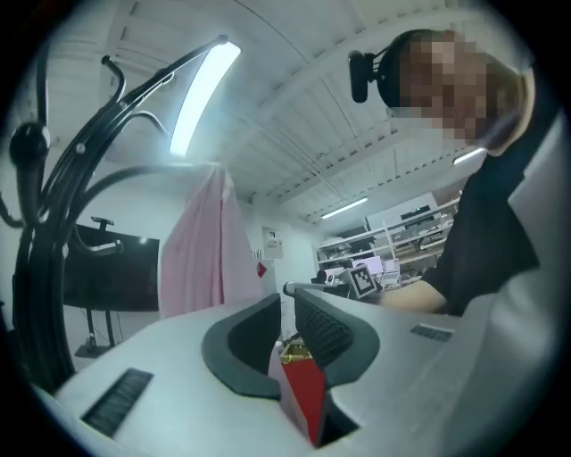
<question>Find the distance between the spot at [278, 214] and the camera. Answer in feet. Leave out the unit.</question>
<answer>9.7</answer>
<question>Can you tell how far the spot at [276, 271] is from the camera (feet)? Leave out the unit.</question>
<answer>7.7</answer>
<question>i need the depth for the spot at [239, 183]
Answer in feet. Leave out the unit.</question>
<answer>7.6</answer>
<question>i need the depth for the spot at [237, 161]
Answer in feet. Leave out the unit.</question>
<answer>6.0</answer>
